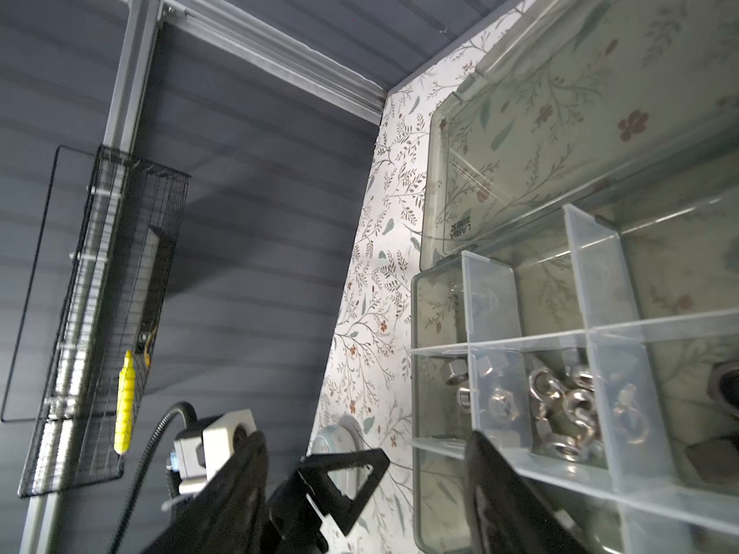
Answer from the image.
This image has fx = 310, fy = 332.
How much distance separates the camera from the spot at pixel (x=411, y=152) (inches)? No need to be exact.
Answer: It's 17 in away.
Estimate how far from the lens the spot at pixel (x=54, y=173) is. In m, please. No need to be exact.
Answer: Looks like 0.43 m.
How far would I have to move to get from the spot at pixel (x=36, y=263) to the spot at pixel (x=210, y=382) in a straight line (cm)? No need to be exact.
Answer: Approximately 29 cm.
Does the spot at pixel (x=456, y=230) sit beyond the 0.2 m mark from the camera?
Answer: Yes
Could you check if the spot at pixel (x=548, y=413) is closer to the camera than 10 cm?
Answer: No
